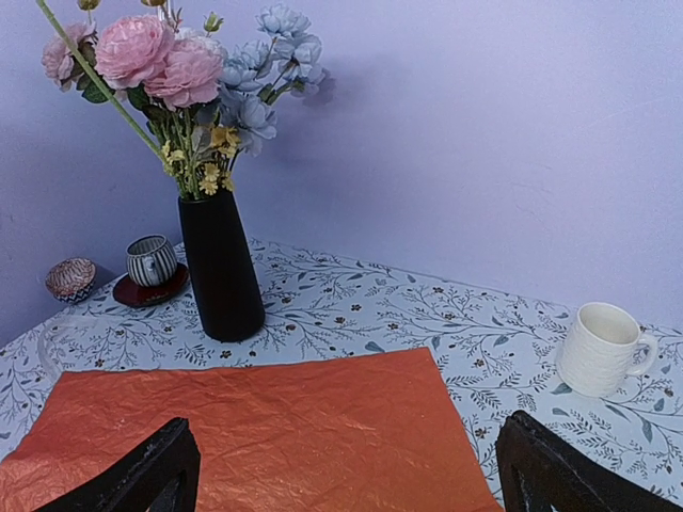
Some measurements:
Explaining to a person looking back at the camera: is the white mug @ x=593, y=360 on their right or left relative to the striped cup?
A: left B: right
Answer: A
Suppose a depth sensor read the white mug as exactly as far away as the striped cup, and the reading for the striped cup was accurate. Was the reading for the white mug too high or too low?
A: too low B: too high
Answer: B
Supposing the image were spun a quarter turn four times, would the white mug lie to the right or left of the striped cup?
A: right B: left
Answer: A
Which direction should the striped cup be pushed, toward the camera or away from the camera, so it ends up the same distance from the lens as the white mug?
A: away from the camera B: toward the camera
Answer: B
